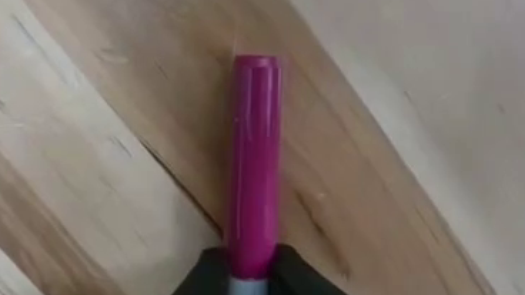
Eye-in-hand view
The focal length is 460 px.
Can you estimate how long the magenta-capped marker located at column 257, row 69 is? (in cm) Number only.
3.8
